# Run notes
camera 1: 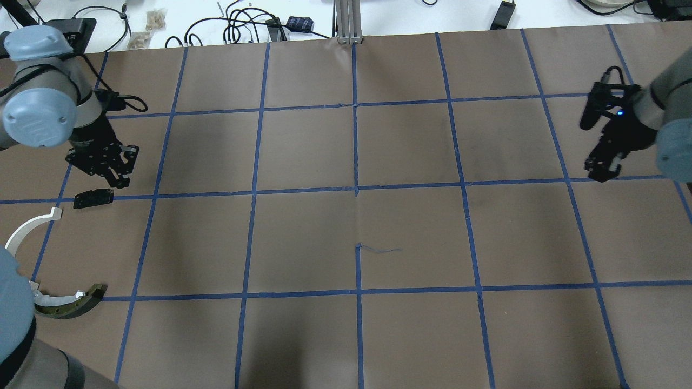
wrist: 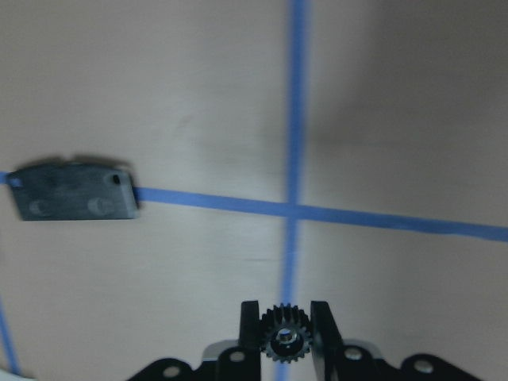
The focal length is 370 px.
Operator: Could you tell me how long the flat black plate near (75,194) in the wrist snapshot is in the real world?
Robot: 8.4 cm.
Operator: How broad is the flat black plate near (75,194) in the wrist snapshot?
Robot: 3.9 cm.
